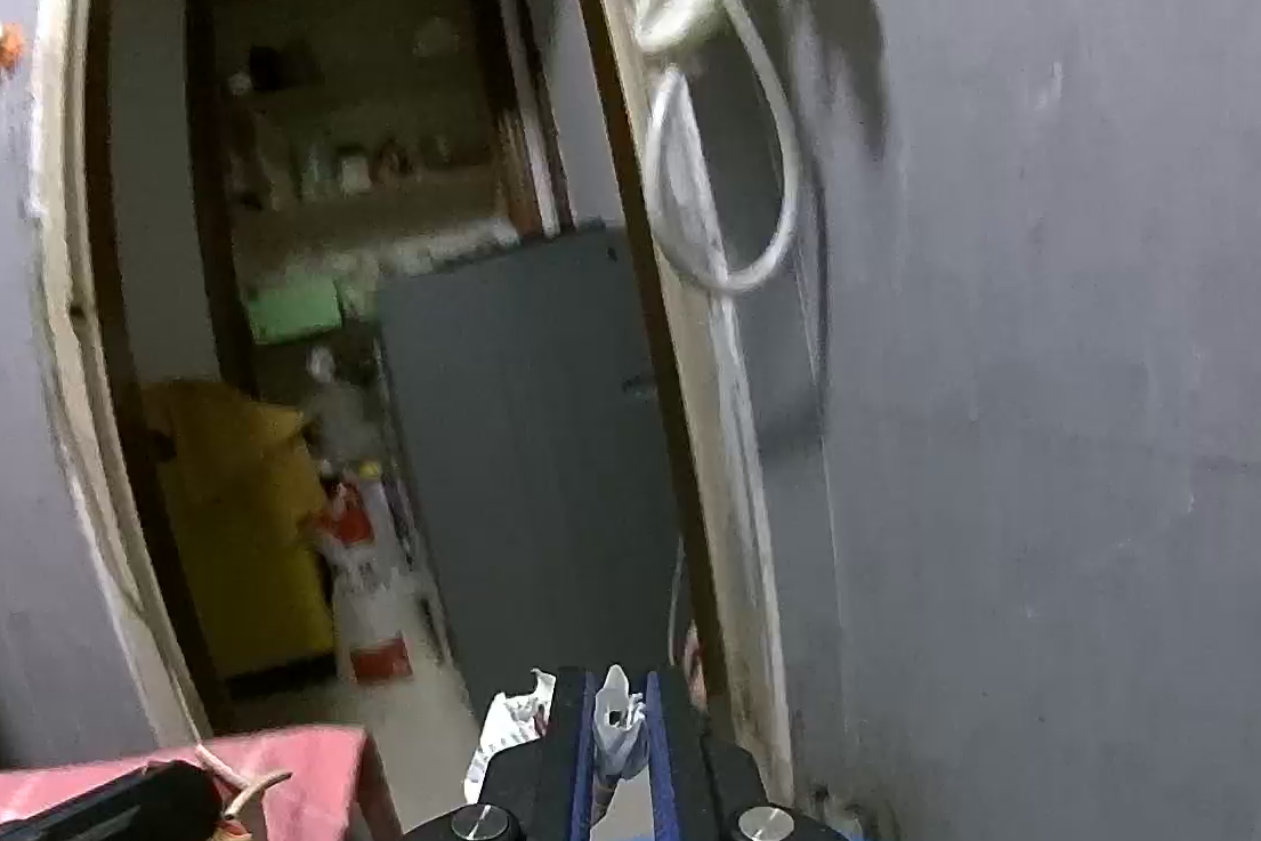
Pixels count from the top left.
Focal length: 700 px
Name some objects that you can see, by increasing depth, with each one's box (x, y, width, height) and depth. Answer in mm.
- gray refrigerator: [378, 228, 300, 489]; 1095 mm
- yellow cloth: [144, 379, 190, 299]; 1495 mm
- white plastic bag: [316, 482, 96, 202]; 1587 mm
- green box: [244, 275, 98, 70]; 1650 mm

